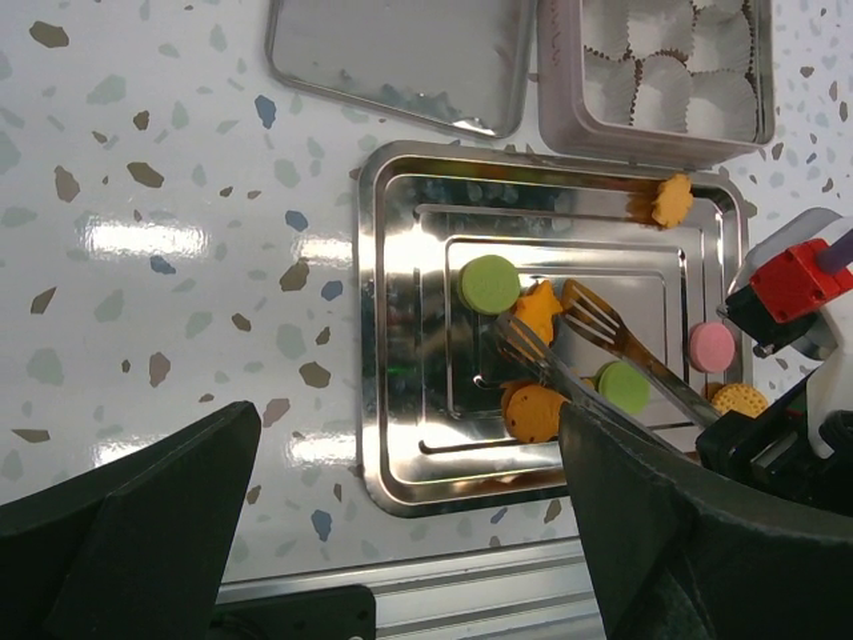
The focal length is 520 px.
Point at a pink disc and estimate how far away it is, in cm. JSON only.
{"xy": [712, 343], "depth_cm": 44.4}
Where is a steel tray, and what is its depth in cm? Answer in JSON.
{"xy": [440, 206], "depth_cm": 37.3}
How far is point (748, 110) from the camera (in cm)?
42.5
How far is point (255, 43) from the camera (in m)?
0.335
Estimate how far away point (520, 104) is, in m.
0.396
